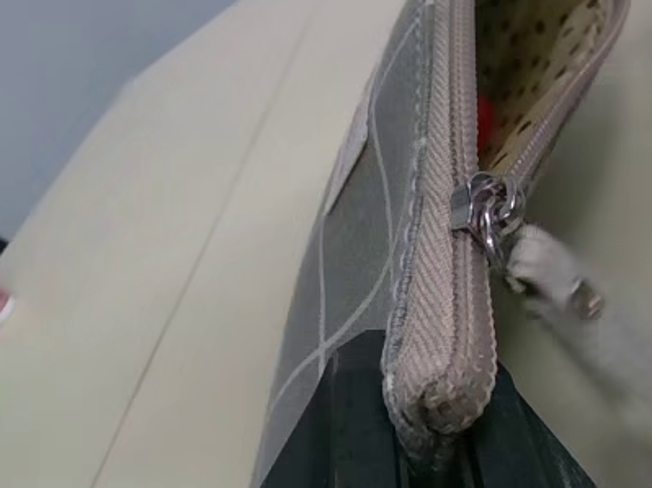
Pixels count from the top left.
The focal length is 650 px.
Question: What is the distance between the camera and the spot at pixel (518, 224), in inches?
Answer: 3.0 inches

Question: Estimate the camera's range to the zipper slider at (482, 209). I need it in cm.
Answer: 7.9 centimeters

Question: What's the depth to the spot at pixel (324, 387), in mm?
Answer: 74 millimeters

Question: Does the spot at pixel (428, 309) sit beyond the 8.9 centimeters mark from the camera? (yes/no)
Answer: no

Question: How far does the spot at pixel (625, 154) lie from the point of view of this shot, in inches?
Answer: 7.0 inches

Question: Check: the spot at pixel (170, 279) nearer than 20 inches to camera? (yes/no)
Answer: yes

